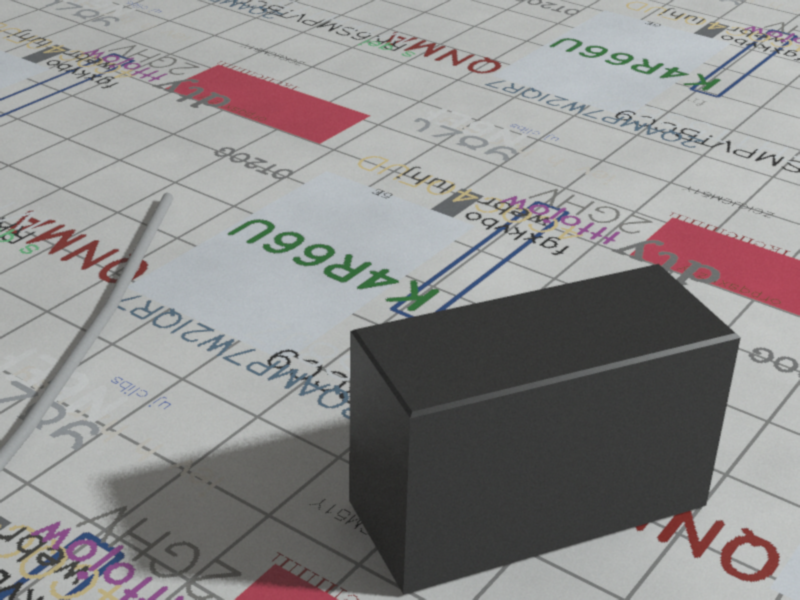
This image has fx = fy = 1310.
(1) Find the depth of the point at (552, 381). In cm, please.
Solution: I'd estimate 33.6 cm.
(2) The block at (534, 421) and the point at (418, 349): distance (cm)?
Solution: 3.6 cm or so.
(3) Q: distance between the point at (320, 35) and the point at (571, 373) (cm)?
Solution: 40.2 cm
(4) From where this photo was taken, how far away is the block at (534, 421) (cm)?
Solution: Approximately 34.1 cm.
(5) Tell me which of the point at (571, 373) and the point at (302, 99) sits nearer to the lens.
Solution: Looks like the point at (571, 373).
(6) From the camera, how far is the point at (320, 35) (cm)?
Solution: Its depth is about 69.6 cm.
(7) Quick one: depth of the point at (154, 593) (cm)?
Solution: The depth is 35.5 cm.
